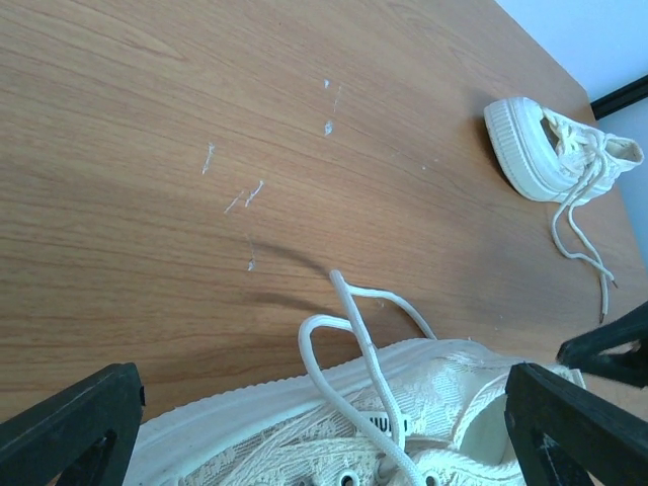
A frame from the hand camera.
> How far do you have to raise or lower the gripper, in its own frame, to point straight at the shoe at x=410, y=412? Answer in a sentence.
On the wrist cam picture, the shoe at x=410, y=412 is away from where the fingers aim, vertically, by 5.3 cm down.
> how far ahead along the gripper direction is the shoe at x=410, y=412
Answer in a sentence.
The remaining forward travel before the fingers are even with the shoe at x=410, y=412 is 4.1 cm.
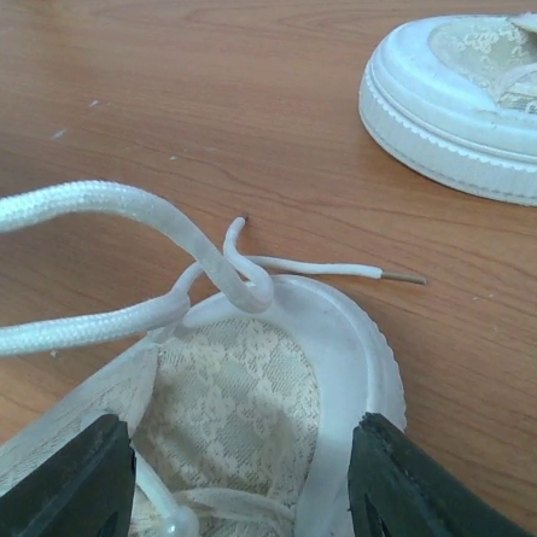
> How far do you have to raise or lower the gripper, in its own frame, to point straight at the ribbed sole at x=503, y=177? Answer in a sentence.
On the wrist cam picture, the ribbed sole at x=503, y=177 is away from where the fingers aim, vertically, by 1.9 cm up.
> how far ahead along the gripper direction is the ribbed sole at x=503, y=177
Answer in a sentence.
The remaining forward travel before the fingers are even with the ribbed sole at x=503, y=177 is 14.3 cm.
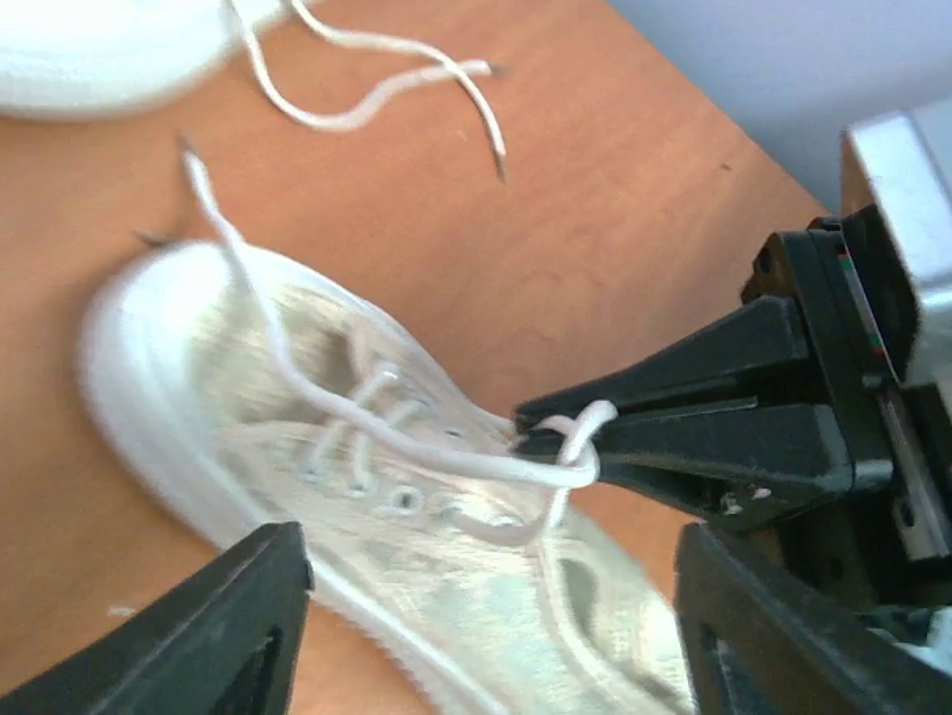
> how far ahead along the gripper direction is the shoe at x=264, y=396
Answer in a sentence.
The remaining forward travel before the fingers are even with the shoe at x=264, y=396 is 10.1 cm.
